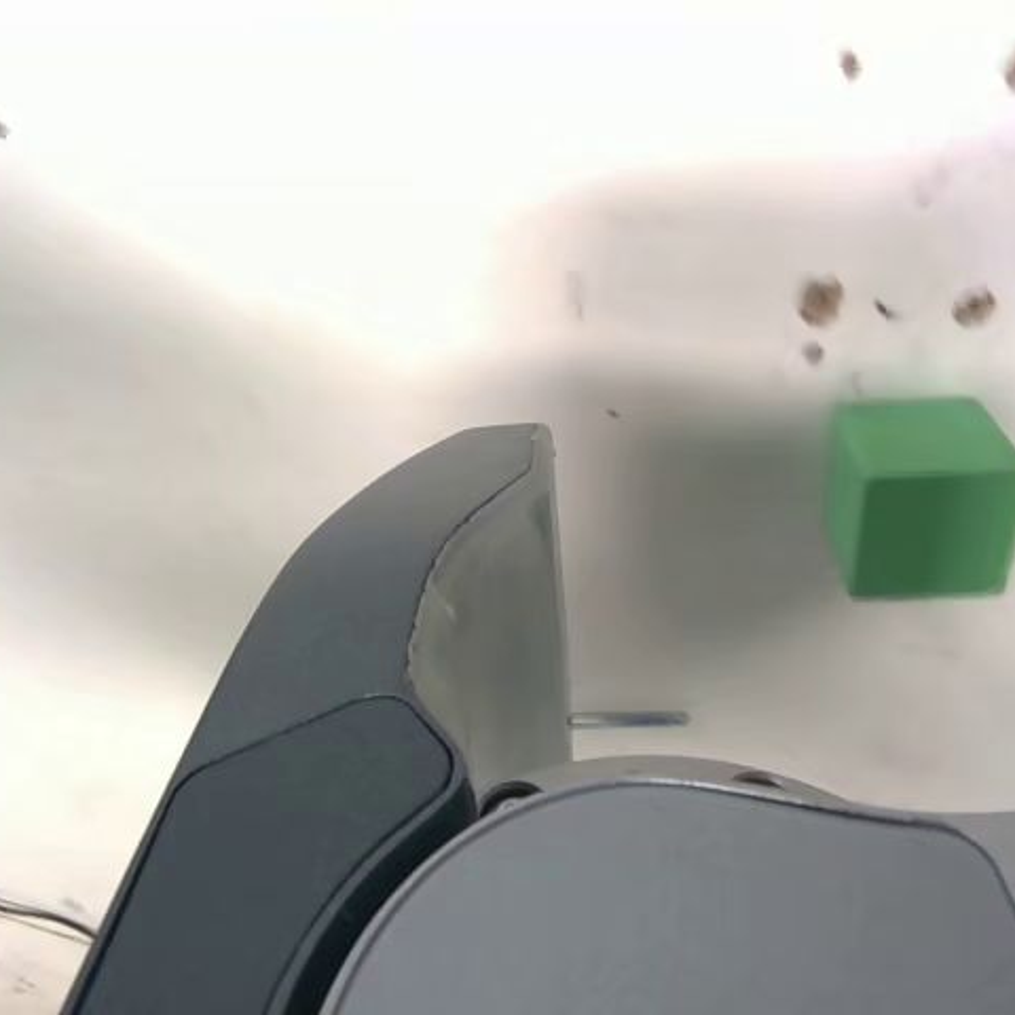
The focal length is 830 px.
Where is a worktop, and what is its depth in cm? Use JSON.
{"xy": [189, 252], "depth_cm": 22.1}
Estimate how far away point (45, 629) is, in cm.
30.7
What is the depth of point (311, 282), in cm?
22.3
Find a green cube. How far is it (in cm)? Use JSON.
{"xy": [923, 497], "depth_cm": 20.7}
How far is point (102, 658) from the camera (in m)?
0.314
